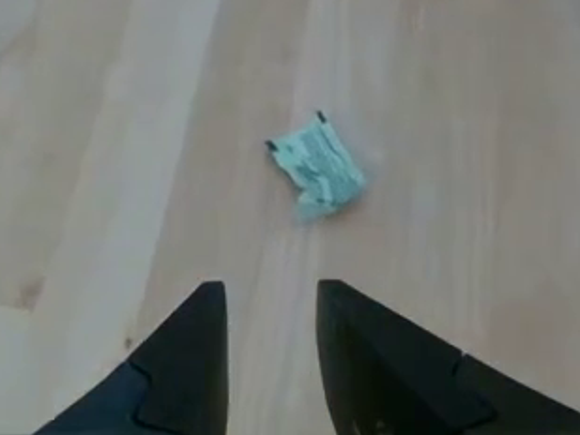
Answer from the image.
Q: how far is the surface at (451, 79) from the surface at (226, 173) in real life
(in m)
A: 0.116 metres.
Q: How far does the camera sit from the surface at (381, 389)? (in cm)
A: 7.7 centimetres.
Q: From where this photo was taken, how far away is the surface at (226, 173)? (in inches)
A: 11.1 inches.
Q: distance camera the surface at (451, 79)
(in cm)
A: 29.8 centimetres.
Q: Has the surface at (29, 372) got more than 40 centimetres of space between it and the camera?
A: No.
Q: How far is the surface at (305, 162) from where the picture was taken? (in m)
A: 0.277 metres.
